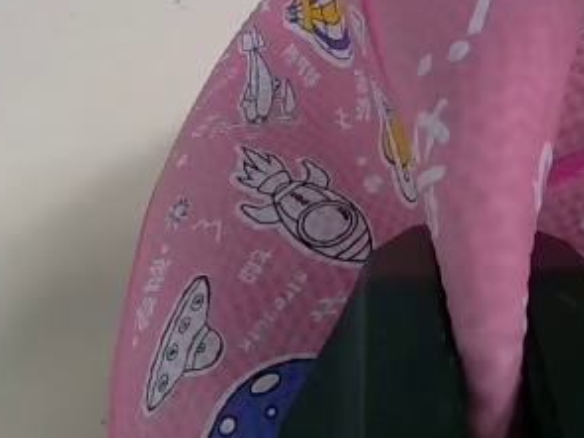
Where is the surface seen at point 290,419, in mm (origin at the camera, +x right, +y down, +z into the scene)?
(0, 16, 65)

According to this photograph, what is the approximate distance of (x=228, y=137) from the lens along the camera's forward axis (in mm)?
135

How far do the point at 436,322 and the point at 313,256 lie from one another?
52 mm

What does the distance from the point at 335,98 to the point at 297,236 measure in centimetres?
2.2

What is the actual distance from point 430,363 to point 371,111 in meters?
0.06

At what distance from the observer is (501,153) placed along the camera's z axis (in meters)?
0.07

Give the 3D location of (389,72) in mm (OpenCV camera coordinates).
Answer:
(11, -17, 91)

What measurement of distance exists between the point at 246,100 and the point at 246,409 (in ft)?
0.18

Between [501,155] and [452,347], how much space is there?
0.02 meters

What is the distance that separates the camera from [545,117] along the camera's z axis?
6.9 centimetres

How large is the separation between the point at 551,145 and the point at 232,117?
2.93 inches

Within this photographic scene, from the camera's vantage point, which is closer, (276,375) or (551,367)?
(551,367)

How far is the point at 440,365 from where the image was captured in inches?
2.44

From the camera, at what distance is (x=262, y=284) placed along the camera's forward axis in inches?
4.65

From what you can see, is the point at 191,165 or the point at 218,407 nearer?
the point at 218,407

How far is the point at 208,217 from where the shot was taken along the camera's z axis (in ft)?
0.42

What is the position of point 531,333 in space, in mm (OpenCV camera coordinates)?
(20, 10, 65)

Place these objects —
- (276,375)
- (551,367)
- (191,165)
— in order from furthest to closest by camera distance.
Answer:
(191,165) → (276,375) → (551,367)

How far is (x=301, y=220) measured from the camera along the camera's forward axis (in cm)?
12.1

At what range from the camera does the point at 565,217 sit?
10.9cm

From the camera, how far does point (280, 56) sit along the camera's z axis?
131mm

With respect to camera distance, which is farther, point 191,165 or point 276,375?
point 191,165

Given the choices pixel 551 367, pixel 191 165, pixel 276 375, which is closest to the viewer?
pixel 551 367
